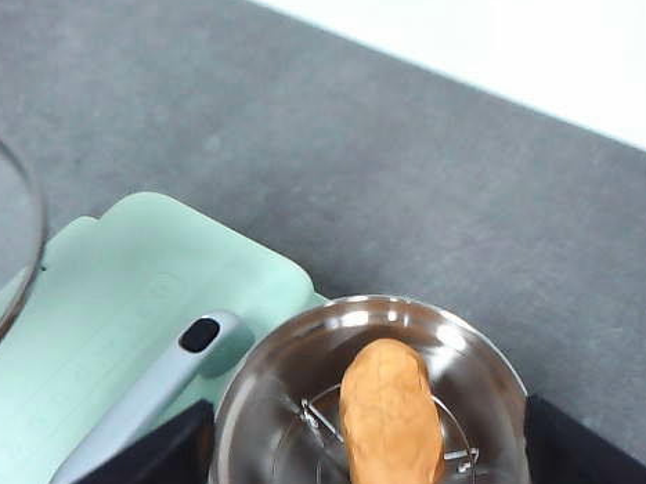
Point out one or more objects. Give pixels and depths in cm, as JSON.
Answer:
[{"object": "potato", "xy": [392, 429], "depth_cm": 29.0}]

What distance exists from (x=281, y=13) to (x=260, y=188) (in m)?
0.264

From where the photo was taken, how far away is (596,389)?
438mm

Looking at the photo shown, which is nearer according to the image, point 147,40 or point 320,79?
point 320,79

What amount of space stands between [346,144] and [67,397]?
342 millimetres

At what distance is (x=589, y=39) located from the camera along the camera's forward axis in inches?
21.26

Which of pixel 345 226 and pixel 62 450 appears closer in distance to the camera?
pixel 62 450

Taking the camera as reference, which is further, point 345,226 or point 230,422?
point 345,226

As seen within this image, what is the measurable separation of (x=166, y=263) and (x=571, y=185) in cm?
35.9

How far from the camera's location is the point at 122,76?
67.9 centimetres

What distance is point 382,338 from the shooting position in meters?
0.329

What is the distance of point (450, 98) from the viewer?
63.0 centimetres

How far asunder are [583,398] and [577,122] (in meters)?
0.290

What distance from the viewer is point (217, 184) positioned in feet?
1.908

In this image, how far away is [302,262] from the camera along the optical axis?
0.523 meters

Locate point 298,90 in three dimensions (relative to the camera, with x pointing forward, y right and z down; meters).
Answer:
(0.651, -0.025, -0.155)

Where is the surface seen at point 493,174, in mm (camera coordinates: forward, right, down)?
(567, 156, -62)

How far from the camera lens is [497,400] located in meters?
0.296
